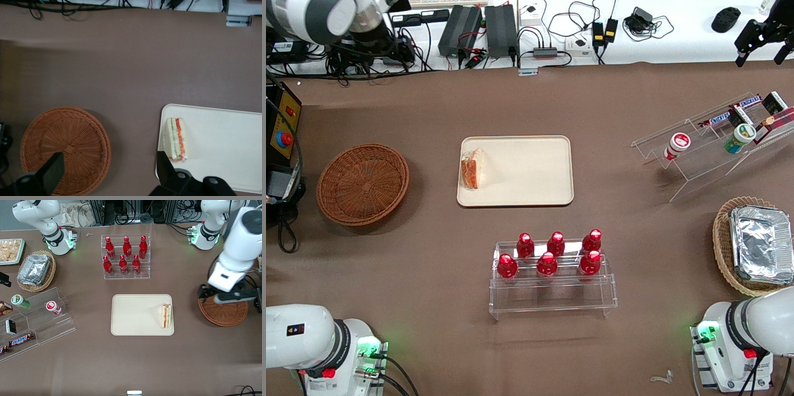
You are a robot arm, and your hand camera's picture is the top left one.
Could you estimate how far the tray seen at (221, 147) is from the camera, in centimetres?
approximately 52.8 centimetres
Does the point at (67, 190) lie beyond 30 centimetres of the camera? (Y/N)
Y
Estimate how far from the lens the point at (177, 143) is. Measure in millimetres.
approximately 498 millimetres
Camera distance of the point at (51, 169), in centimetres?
approximately 11.8 centimetres
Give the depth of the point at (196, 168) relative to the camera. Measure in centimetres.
approximately 52.9 centimetres
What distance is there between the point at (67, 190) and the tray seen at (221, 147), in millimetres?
approximately 531 millimetres
